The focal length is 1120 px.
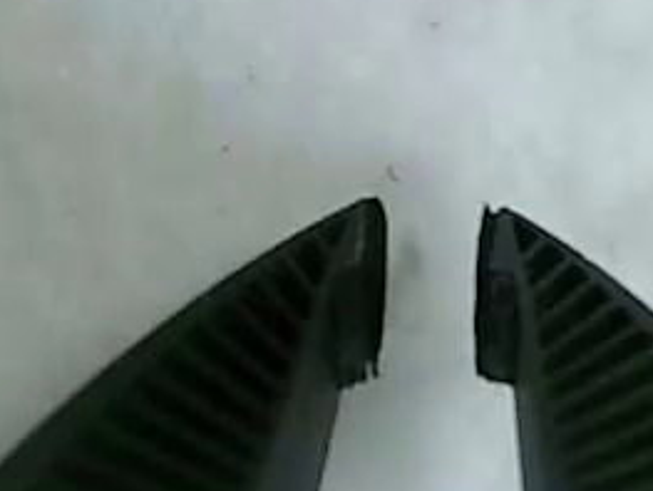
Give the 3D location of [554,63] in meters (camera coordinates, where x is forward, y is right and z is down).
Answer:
(0.186, 0.038, -0.031)

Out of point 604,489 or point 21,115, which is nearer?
point 604,489

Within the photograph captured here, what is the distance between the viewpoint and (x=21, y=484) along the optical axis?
99mm

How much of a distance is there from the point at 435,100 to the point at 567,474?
0.320ft

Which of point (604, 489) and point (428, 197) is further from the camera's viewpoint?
point (428, 197)

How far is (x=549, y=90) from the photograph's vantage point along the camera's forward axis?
186mm

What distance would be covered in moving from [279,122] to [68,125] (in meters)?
0.034

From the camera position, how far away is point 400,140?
18.6 cm

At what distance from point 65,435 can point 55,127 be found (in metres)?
0.091

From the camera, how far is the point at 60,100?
0.184 metres

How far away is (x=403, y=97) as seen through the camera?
0.185m

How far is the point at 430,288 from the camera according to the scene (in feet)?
0.613

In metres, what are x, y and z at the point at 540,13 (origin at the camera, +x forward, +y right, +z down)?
(0.185, 0.036, -0.039)

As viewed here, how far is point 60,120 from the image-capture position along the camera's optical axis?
18.5 centimetres

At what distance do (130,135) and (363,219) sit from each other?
2.30 inches

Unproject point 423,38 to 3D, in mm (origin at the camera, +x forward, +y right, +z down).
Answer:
(185, 16, -34)

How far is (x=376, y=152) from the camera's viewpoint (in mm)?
186

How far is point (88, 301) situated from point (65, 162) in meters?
0.022

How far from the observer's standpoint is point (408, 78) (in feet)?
0.607

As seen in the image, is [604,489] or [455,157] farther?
[455,157]

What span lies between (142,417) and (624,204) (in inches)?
4.19
